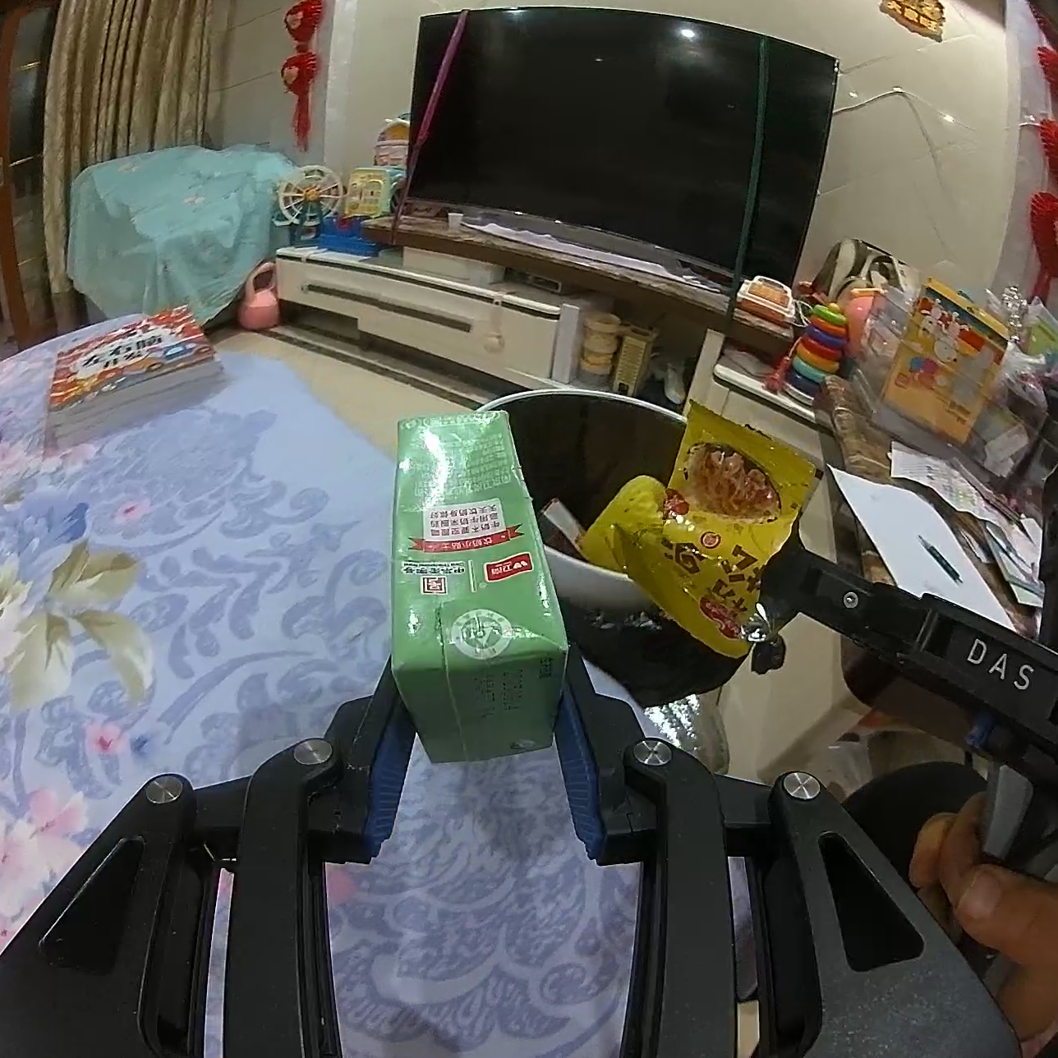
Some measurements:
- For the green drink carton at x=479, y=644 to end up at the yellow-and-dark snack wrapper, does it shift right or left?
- Right
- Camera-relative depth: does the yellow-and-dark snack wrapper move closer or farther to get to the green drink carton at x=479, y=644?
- Closer
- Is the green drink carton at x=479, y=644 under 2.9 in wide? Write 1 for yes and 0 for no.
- 1
